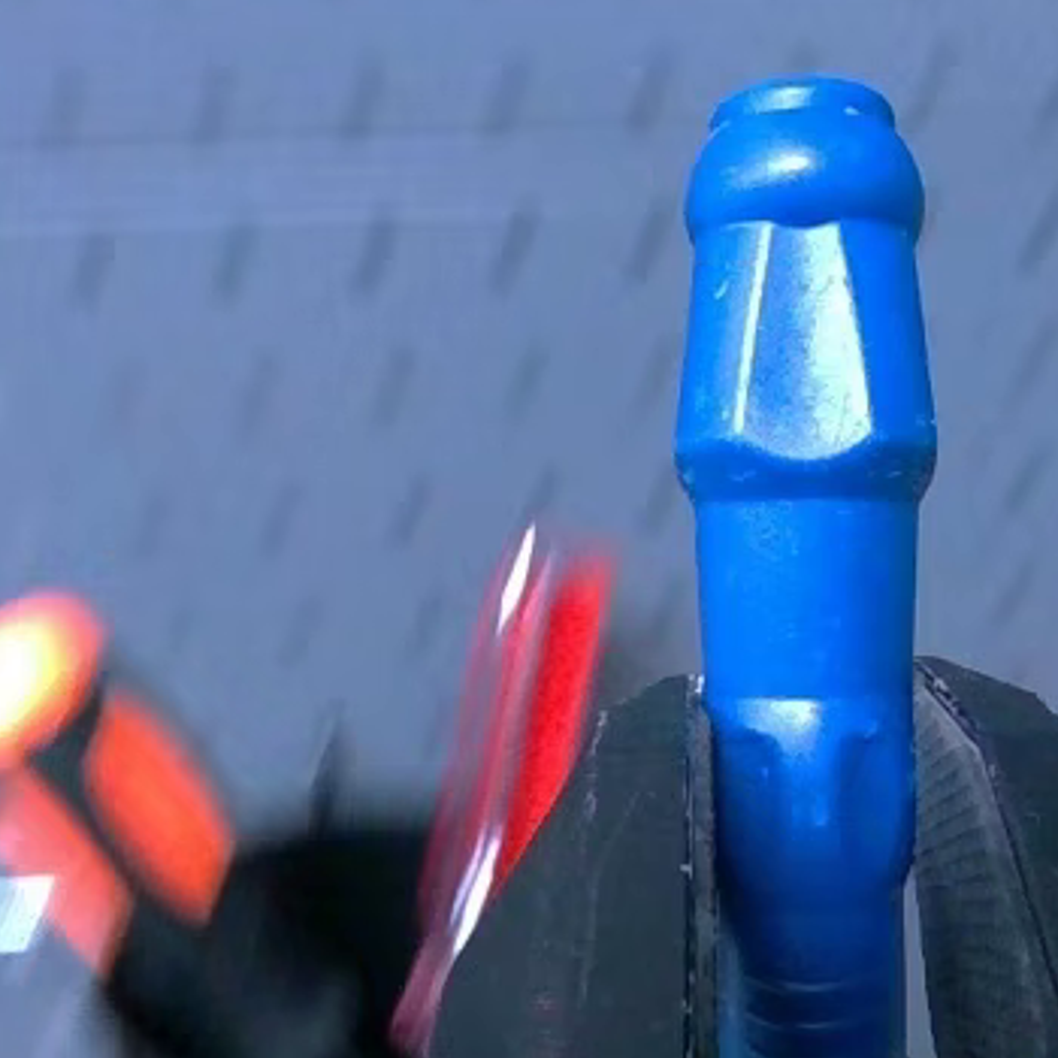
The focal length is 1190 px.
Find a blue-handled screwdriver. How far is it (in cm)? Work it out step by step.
Location: (805, 754)
Endpoints: (702, 645), (911, 645)
Size in pixels = 911 − 702 = 209 px
Physical size ≈ 1.6 cm
Depth = focal length × physical size ÷ size in pixels = 1190 × 1.6 ÷ 209 = 9.1 cm
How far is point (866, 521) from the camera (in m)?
0.091
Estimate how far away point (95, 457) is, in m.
0.248
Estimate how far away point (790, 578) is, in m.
0.089
